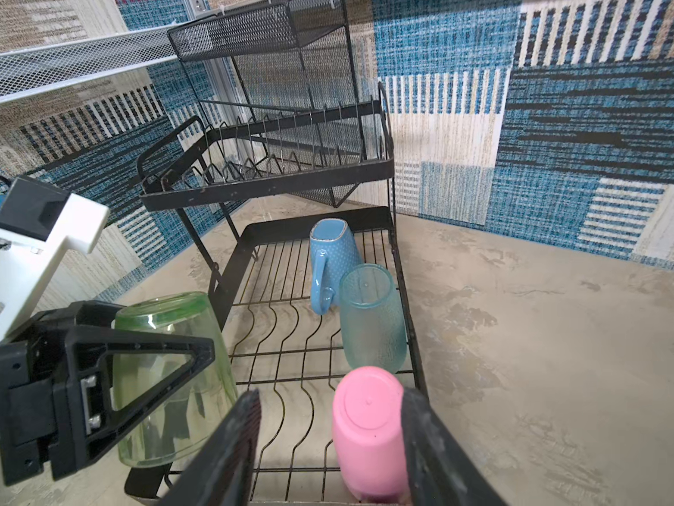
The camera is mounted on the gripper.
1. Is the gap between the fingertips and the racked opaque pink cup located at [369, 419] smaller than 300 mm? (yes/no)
Yes.
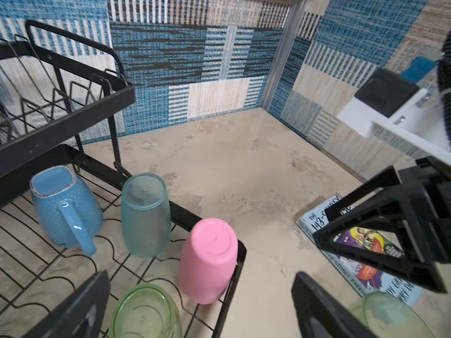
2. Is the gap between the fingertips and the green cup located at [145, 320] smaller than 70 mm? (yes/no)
No.
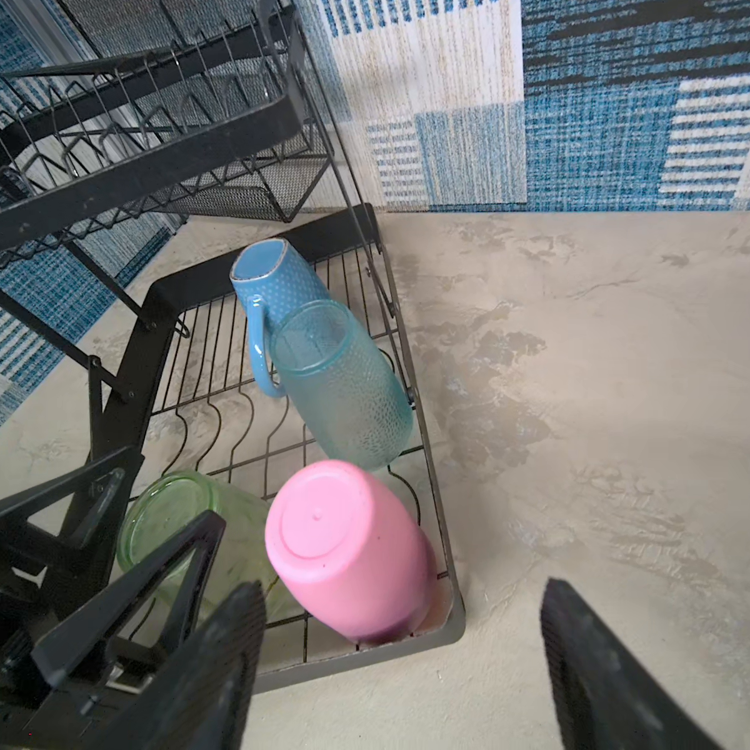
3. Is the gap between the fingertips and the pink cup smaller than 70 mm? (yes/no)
No.
